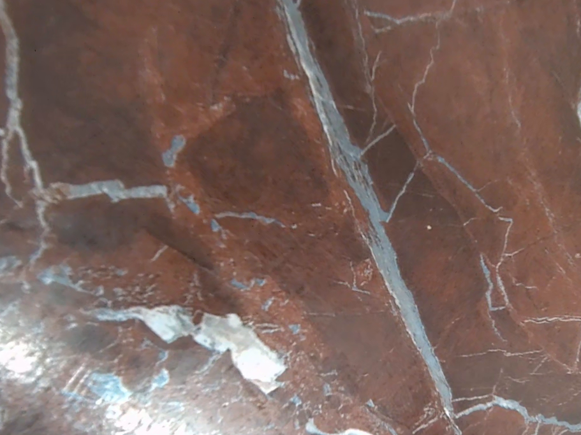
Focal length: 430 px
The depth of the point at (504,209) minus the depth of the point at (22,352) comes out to 23mm.
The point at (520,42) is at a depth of 138mm.
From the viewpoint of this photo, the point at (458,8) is 132mm away.
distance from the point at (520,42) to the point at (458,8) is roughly 25mm
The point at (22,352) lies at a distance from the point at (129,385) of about 26mm.
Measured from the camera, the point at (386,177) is 136mm away.
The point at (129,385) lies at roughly 130mm from the camera.
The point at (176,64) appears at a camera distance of 121mm.
